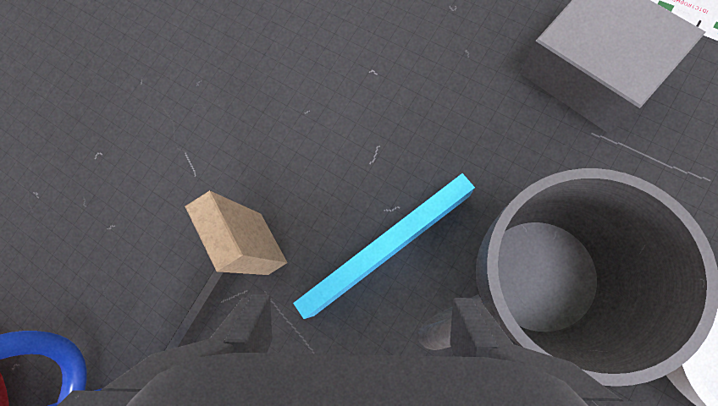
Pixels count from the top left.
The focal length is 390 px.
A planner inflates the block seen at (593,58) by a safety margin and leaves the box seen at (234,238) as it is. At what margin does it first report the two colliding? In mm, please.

166

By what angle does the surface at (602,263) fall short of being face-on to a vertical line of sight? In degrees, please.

82

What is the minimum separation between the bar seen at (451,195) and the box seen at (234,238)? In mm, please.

23

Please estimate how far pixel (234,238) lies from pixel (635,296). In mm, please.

168

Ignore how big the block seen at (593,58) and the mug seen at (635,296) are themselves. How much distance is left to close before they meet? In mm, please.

51

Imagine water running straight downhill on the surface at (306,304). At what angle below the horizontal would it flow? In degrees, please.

0

